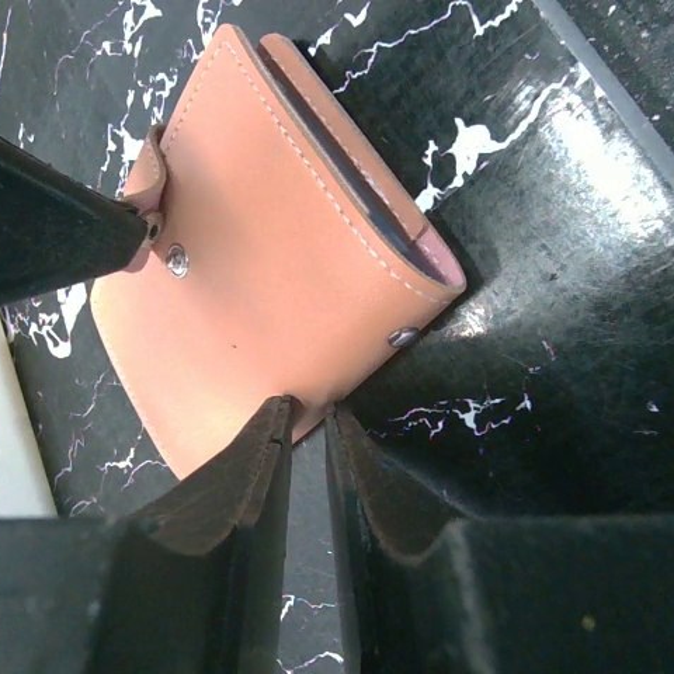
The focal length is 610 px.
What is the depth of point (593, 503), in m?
0.12
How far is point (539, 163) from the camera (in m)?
0.11
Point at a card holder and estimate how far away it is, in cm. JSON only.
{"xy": [295, 273], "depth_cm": 12.9}
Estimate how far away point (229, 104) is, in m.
0.13
